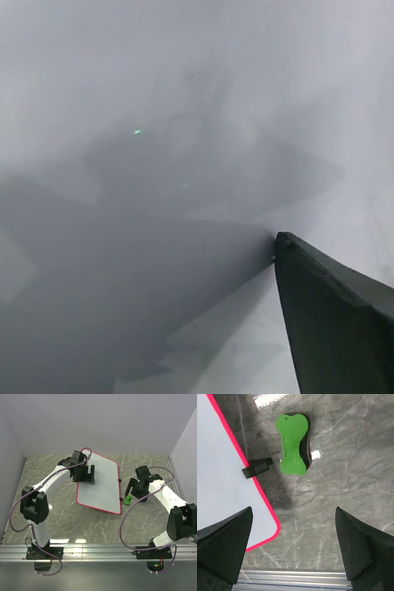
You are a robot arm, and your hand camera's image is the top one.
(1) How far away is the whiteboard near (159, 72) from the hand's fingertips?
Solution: My estimate: 68 mm.
